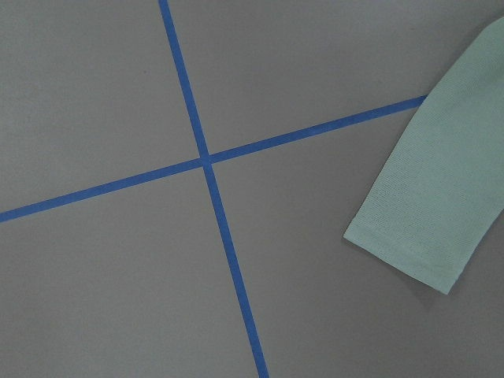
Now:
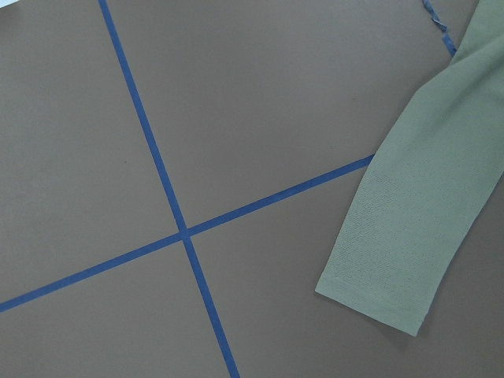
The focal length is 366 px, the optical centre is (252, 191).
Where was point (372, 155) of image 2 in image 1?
[425, 95]
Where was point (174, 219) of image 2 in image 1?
[195, 142]
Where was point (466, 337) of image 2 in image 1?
[498, 302]
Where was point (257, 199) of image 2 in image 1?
[291, 130]
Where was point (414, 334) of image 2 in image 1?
[446, 292]
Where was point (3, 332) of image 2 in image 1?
out of view
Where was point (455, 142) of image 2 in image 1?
out of view
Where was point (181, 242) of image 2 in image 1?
[201, 168]
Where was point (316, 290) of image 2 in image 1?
[345, 235]
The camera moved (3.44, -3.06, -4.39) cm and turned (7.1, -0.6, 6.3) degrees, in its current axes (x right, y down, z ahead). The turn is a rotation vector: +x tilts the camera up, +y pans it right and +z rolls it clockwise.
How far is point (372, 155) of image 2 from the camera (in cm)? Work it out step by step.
Same point in image 1: (425, 95)
Lens distortion: small
Corrected for the turn = (425, 95) rotated by (-7.1, 0.6, -6.3) degrees = (416, 124)
Parallax in x = 416 - 372 = 44 px
Pixels from centre = 416 - 252 = 164 px
Depth = (focal length · move right - pixels from centre · move ahead) / parallax = (366 · 3.44 - 164 · (-4.39)) / 44 = (1259.04 - (-719.96)) / 44 = 1979 / 44 = 45.0 cm
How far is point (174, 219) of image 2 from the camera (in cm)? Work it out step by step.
Same point in image 1: (195, 142)
Lens distortion: small
Corrected for the turn = (195, 142) rotated by (-7.1, 0.6, -6.3) degrees = (197, 194)
Parallax in y = 194 - 219 = -25 px
Pixels from centre = 194 - 191 = 3 px
Depth = (focal length · move down - pixels from centre · move ahead) / parallax = (366 · (-3.06) - 3 · (-4.39)) / (-25) = (-1119.96 - (-13.17)) / (-25) = -1106.79 / (-25) = 44.3 cm
